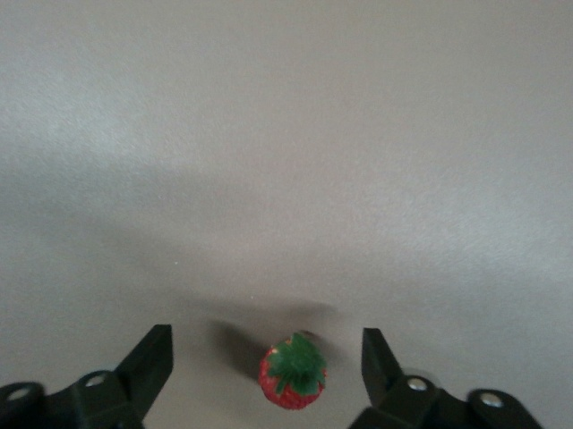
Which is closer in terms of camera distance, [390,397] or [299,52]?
[390,397]

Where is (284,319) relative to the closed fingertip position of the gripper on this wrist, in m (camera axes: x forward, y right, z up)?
(0.011, 0.008, 0.011)

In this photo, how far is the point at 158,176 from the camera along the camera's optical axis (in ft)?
0.57

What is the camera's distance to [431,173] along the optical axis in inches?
6.94

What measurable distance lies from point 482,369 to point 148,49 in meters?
0.24

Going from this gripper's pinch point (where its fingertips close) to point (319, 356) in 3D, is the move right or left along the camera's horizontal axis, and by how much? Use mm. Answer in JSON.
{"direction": "right", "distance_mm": 24}

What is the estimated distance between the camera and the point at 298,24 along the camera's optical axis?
0.571ft

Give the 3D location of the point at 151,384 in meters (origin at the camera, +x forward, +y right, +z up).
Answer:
(0.130, -0.052, -0.063)

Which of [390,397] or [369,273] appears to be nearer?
[390,397]

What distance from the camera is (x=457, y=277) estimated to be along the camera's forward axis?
17.7 cm

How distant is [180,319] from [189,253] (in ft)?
0.11

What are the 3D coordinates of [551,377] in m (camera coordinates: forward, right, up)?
(0.179, 0.136, -0.083)

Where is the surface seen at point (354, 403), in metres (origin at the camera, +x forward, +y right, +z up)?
(0.177, 0.034, -0.095)

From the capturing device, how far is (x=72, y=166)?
172 millimetres

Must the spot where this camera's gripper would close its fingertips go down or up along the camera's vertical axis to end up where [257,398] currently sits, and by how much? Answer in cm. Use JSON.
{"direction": "down", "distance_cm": 3.0}

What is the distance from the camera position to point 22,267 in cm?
17.2

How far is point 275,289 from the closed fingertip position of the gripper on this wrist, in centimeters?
2.9

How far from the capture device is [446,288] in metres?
0.18

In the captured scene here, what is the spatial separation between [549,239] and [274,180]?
5.73 inches

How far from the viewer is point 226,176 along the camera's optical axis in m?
0.17

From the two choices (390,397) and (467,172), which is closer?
(390,397)

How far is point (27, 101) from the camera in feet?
0.56

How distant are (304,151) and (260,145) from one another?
22 millimetres

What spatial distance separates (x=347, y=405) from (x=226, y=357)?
6.7 centimetres

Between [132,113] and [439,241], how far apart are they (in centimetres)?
16.8
